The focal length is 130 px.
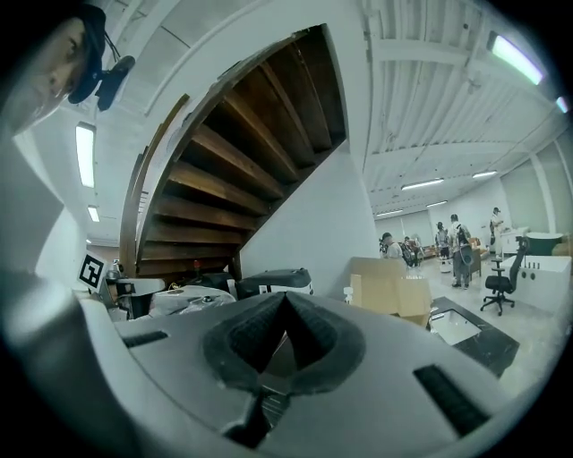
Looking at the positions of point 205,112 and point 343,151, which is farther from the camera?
point 343,151

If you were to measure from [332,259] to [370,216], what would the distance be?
63.6 centimetres

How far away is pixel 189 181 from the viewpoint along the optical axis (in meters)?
0.751

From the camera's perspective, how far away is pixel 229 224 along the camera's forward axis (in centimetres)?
132.6

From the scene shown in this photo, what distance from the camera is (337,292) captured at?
1.339m

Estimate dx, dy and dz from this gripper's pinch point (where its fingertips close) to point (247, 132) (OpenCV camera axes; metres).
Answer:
(-0.244, -0.693, 0.672)

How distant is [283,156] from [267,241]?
40.63 inches

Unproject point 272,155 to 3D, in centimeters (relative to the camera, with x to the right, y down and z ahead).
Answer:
(-10.2, -60.8, 104.0)

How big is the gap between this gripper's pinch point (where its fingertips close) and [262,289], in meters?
1.086

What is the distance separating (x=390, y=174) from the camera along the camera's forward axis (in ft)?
7.730

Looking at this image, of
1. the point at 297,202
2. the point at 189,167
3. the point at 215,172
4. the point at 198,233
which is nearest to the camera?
the point at 189,167

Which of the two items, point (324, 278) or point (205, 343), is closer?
point (205, 343)

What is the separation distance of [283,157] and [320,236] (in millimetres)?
897

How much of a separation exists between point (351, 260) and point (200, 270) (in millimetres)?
1630

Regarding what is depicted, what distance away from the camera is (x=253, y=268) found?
5.866 feet

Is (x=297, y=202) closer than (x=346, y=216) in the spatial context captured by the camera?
No

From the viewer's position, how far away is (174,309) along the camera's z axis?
1.401 feet

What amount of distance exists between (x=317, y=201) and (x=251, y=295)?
3.885 feet

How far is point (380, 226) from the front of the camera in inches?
193.79

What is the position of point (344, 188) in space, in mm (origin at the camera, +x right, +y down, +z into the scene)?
(666, -448, 1411)

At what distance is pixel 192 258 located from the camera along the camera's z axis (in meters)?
1.368

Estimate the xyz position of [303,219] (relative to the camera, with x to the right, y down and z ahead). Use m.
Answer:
(0.218, -0.098, 1.535)

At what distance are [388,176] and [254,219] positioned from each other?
115.27 inches

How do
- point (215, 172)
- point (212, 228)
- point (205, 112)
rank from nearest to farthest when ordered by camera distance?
point (205, 112), point (215, 172), point (212, 228)

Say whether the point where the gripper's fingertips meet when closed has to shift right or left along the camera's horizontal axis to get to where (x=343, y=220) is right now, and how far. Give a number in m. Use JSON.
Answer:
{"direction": "right", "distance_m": 0.641}

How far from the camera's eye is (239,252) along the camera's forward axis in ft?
6.211

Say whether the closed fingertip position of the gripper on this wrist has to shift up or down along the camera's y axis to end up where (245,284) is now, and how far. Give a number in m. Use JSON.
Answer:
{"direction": "down", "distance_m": 0.459}
